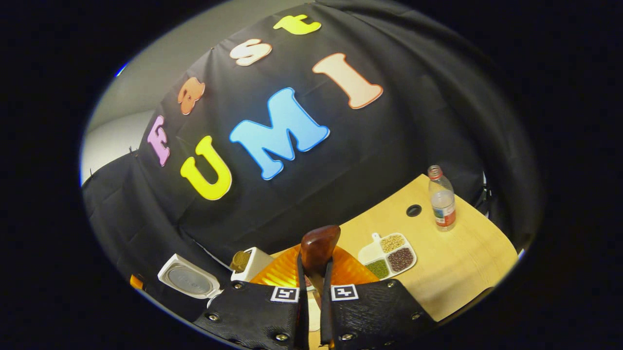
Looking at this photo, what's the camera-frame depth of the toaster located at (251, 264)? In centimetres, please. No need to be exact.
Maybe 44 cm.
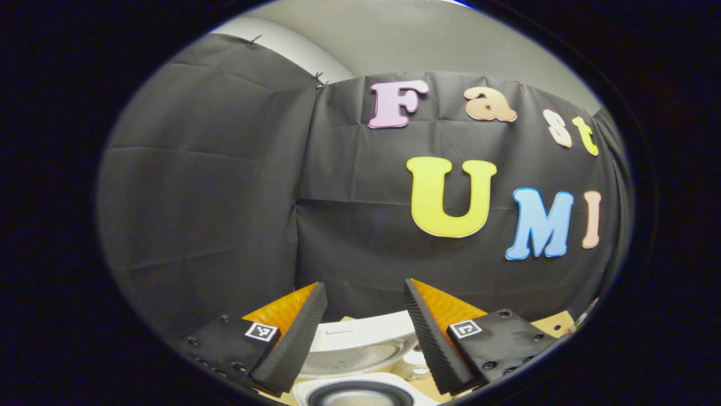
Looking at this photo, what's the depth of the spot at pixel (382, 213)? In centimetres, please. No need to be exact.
Maybe 68 cm.
